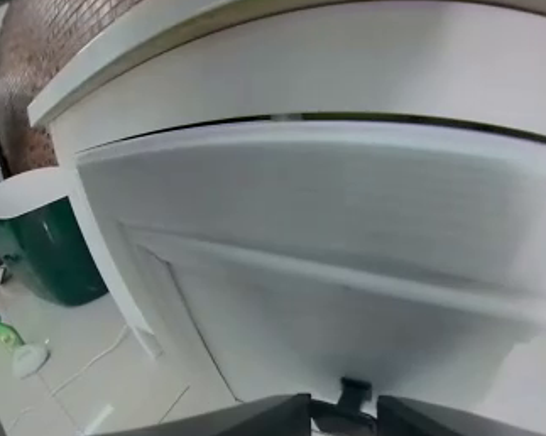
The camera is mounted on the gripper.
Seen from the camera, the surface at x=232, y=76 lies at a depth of 24.0 centimeters.
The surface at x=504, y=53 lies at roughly 11.7 centimeters from the camera.
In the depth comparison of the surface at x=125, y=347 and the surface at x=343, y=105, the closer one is the surface at x=343, y=105.
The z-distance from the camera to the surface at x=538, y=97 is 11.2 centimeters.
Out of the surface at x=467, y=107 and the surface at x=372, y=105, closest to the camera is the surface at x=467, y=107.
